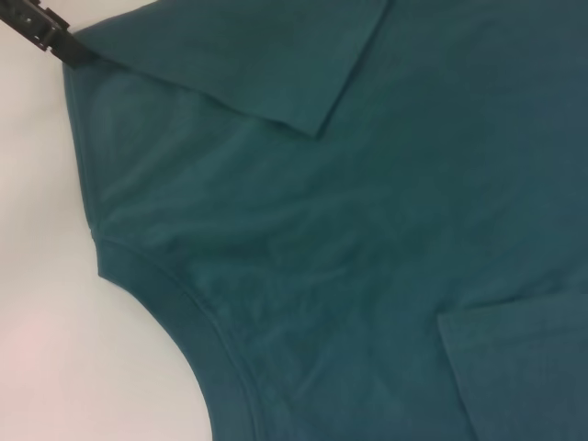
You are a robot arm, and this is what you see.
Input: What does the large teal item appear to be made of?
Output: Woven or knitted fabric.
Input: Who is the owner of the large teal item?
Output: Cannot tell from the photo.
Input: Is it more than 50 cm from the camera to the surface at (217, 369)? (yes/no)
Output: no
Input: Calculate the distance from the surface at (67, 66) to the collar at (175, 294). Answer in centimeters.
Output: 21.0
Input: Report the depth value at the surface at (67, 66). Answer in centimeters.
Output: 42.0
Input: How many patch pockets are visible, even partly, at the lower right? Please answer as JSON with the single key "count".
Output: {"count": 1}
